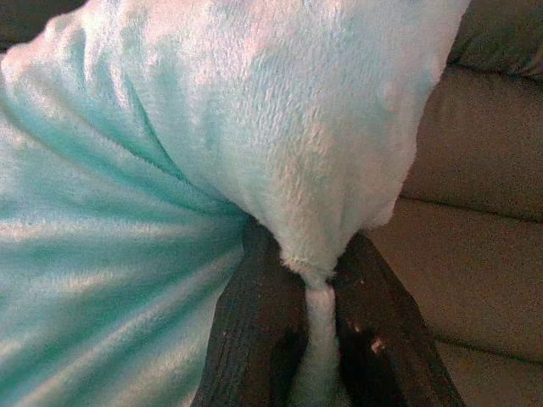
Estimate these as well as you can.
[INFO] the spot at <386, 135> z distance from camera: 6.7 cm
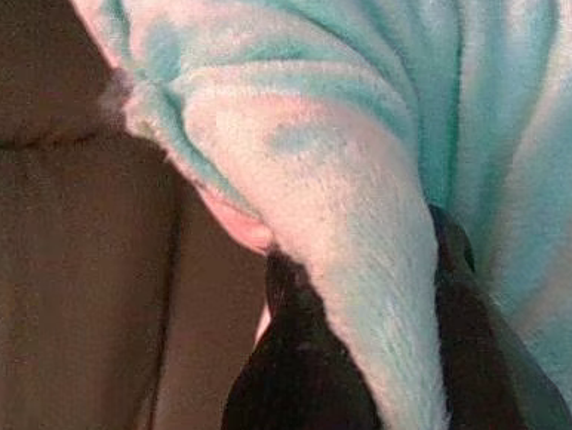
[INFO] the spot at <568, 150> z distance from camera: 10.1 cm
